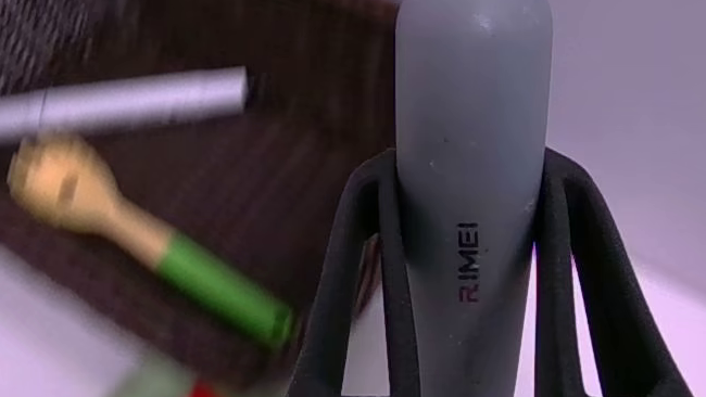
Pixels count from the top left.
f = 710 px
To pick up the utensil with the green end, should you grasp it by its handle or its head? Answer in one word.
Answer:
Handle
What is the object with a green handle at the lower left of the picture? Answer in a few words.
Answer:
a wooden kitchen utensil
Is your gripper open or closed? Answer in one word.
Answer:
Open
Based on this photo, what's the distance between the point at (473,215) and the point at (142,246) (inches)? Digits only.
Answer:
11.4
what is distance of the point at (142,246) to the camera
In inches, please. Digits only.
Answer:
14.7
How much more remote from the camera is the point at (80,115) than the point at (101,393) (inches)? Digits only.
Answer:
3.0
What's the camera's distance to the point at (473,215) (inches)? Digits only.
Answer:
4.5
